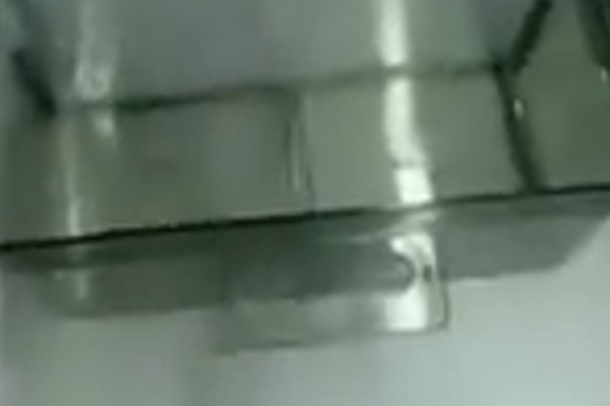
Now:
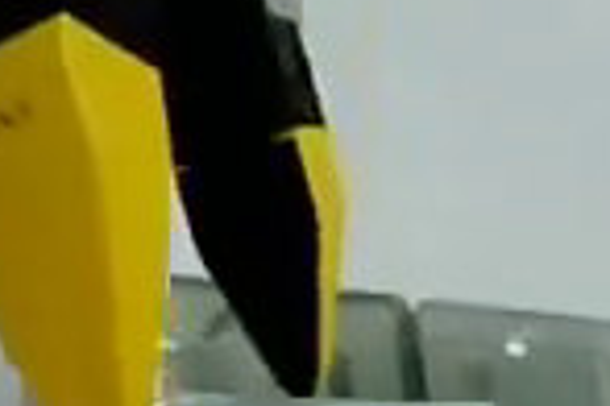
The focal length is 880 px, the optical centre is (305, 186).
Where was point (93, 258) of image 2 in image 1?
moved
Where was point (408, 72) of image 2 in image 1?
out of view
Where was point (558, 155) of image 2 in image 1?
out of view
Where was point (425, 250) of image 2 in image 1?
out of view
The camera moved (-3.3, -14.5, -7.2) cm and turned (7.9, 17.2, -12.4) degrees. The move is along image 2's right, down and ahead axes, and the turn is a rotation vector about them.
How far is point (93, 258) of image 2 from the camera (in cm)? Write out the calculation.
Same point in image 1: it moved, so can't triangulate
Depth by eye ≈ 8.8 cm
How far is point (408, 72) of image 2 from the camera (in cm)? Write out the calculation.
Same point in image 1: out of view, so can't triangulate
Depth by eye ≈ 42.4 cm
